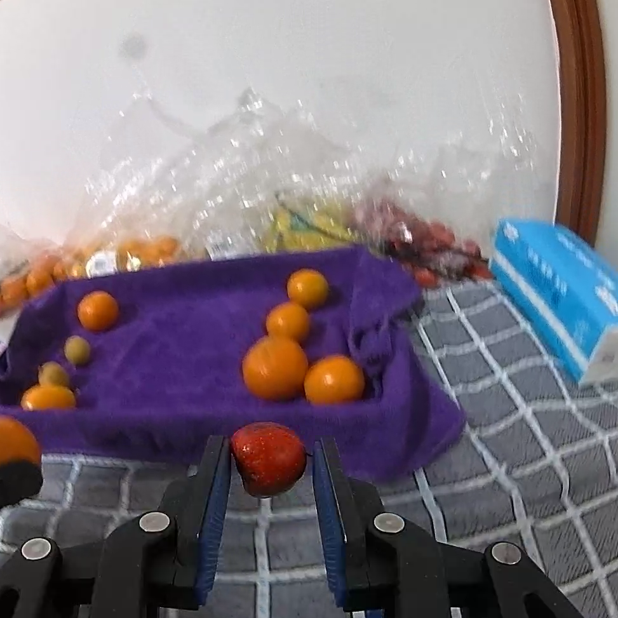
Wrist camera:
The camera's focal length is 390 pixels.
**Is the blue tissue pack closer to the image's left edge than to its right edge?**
No.

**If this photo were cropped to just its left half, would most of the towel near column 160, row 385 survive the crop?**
Yes.

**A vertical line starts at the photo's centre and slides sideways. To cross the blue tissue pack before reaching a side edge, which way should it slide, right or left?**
Right.

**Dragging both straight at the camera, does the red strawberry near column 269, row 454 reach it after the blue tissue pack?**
No.

